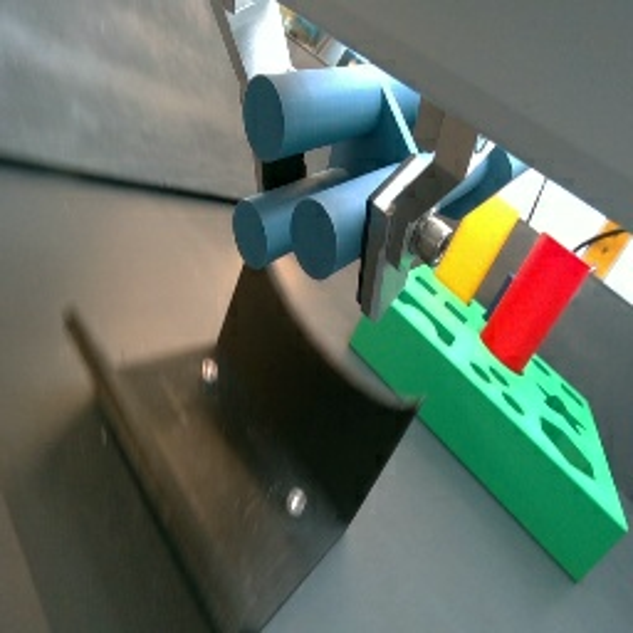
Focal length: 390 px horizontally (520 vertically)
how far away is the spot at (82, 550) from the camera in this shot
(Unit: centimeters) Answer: 14.2
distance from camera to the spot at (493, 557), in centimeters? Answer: 26.2
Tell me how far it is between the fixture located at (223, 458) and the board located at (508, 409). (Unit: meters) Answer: 0.236
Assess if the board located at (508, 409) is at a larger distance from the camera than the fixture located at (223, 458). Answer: yes
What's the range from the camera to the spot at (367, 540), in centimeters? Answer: 21.6
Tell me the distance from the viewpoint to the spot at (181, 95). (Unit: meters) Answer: 0.399
